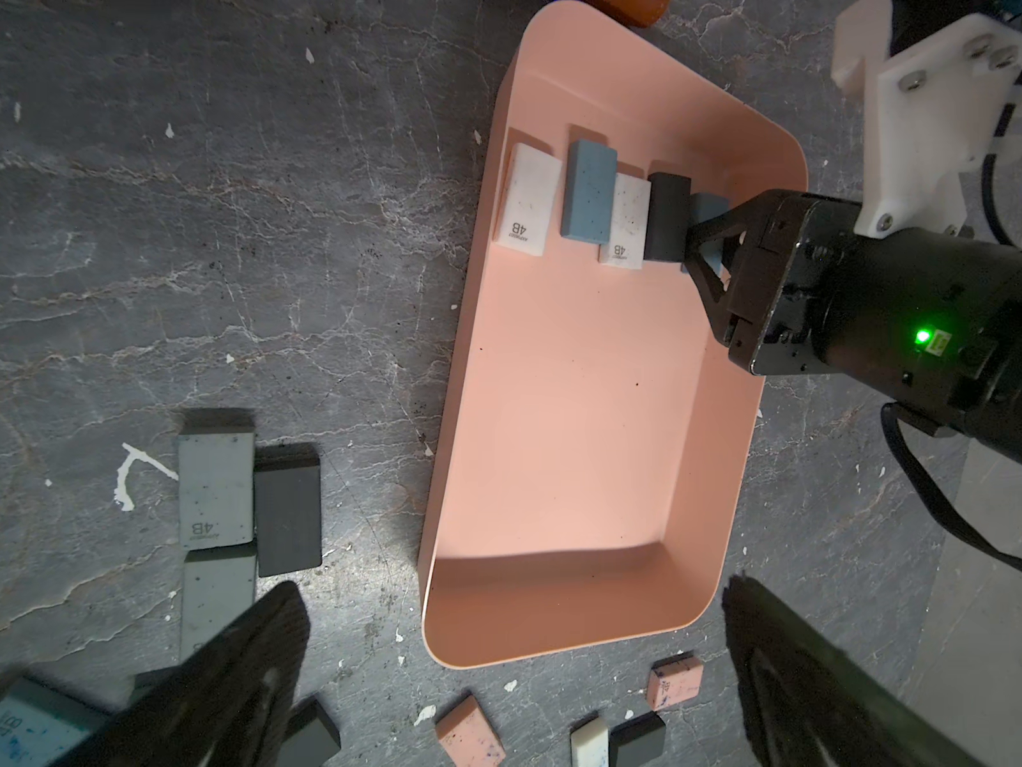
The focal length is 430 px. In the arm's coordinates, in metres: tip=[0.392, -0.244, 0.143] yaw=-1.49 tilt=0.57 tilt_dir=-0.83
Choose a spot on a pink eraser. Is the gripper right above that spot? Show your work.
Pink eraser: at (674, 682)
Going straight down, the gripper lands at: (400, 447)
Gap right in the image: about 0.184 m
Gap up in the image: about -0.190 m
Image right, in the arm's axes = (cos(yaw), sin(yaw)) = (cos(-1.49), sin(-1.49)) = (0.081, -0.997)
Image up, in the arm's axes = (-sin(yaw), cos(yaw)) = (0.997, 0.081)
Move = gap right * image right + gap up * image up = 0.184 * (0.081, -0.997) + (-0.190) * (0.997, 0.081) = (-0.175, -0.199) m
Target = tip + move = (0.392, -0.244) + (-0.175, -0.199) = (0.217, -0.443) m
Distance to move = sqrt((-0.175)^2 + (-0.199)^2) = 0.265 m
Lined up (within 0.02 m)? 0.265 >= 0.02, so no
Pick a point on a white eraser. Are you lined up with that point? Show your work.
White eraser: at (520, 232)
Going straight down, the gripper lands at: (400, 447)
Gap right in the image: about 0.058 m
Gap up in the image: about 0.094 m
Image right, in the arm's axes = (cos(yaw), sin(yaw)) = (cos(-1.49), sin(-1.49)) = (0.081, -0.997)
Image up, in the arm's axes = (-sin(yaw), cos(yaw)) = (0.997, 0.081)
Move = gap right * image right + gap up * image up = 0.058 * (0.081, -0.997) + 0.094 * (0.997, 0.081) = (0.098, -0.050) m
Target = tip + move = (0.392, -0.244) + (0.098, -0.050) = (0.490, -0.294) m
Distance to move = sqrt(0.098^2 + (-0.050)^2) = 0.110 m
Lined up (within 0.02 m)? 0.110 >= 0.02, so no
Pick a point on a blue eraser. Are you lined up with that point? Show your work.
Blue eraser: at (593, 161)
Going straight down, the gripper lands at: (400, 447)
Gap right in the image: about 0.097 m
Gap up in the image: about 0.129 m
Image right, in the arm's axes = (cos(yaw), sin(yaw)) = (cos(-1.49), sin(-1.49)) = (0.081, -0.997)
Image up, in the arm's axes = (-sin(yaw), cos(yaw)) = (0.997, 0.081)
Move = gap right * image right + gap up * image up = 0.097 * (0.081, -0.997) + 0.129 * (0.997, 0.081) = (0.136, -0.086) m
Target = tip + move = (0.392, -0.244) + (0.136, -0.086) = (0.528, -0.330) m
Distance to move = sqrt(0.136^2 + (-0.086)^2) = 0.161 m
Lined up (within 0.02 m)? 0.161 >= 0.02, so no
